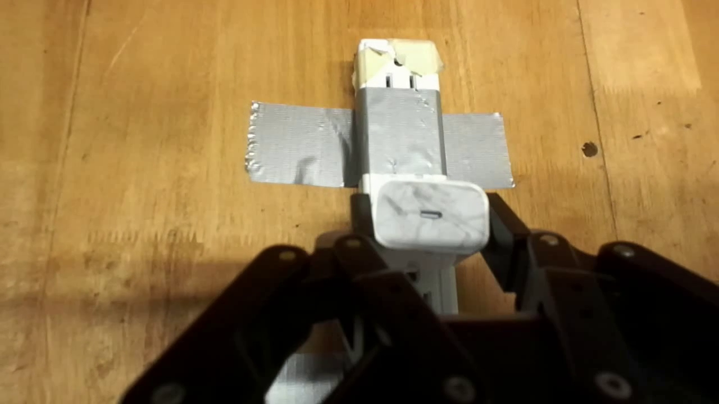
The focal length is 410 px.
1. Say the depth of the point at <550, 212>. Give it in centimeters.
24.7 cm
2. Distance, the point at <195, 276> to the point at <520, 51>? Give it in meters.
0.245 m
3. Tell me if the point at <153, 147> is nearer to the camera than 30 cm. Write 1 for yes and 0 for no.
1
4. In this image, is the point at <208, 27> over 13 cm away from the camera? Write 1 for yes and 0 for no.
1
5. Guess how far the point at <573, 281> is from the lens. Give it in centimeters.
9.5 cm
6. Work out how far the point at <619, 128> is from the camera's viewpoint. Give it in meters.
0.266 m
